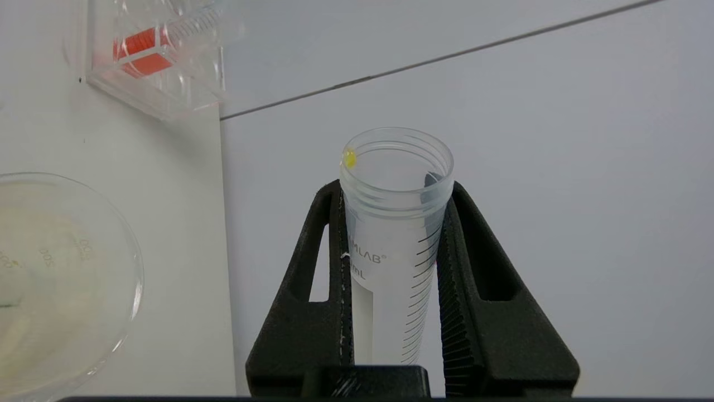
### Does point column 65, row 157 or point column 687, row 378 sit farther from the camera?
point column 687, row 378

### Who's farther from the camera here, point column 510, row 294 or point column 77, row 254?
point column 77, row 254

### Measure point column 542, row 327 to point column 687, row 378, straight line.
around 32.0 centimetres

### Between point column 204, row 343 and point column 510, row 294, what's the distance?
around 32.2 centimetres

### point column 542, row 327 vs point column 204, row 343, which is further away
point column 204, row 343

### how far is it point column 589, row 226 to point column 65, row 157
around 43.2 centimetres

### Check whether the distance from the camera to point column 589, row 226 exceeds 20 centimetres.
yes

